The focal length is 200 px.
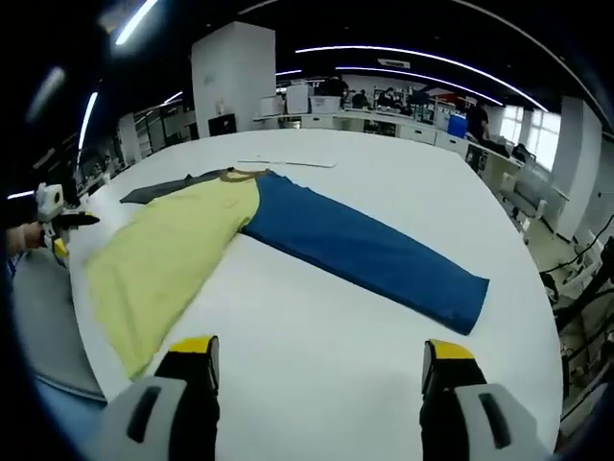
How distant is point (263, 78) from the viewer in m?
2.320

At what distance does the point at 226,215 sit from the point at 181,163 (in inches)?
23.69

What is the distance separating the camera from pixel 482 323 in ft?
0.444

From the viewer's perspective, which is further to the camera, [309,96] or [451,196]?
[309,96]

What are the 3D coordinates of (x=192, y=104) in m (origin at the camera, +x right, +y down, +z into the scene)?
(-2.118, -2.370, 2.315)

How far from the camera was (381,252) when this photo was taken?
21.3 cm

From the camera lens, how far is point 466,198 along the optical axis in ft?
1.095

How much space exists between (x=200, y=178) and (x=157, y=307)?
396 millimetres

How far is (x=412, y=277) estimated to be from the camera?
0.184 m

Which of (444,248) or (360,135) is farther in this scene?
(360,135)

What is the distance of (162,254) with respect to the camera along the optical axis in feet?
0.723

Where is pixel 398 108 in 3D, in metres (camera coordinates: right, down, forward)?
(2.187, -3.685, 4.254)

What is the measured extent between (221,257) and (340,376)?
178 millimetres

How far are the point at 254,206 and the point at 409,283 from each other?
0.784 feet

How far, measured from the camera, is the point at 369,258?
206 millimetres

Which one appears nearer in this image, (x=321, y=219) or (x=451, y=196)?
(x=321, y=219)

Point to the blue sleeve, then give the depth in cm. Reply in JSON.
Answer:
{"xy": [369, 252], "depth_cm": 21.4}

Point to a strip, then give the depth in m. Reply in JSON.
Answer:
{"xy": [288, 163], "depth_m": 0.475}

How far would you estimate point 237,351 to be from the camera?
0.450 feet

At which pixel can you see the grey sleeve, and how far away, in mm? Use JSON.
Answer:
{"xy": [153, 189], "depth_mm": 443}
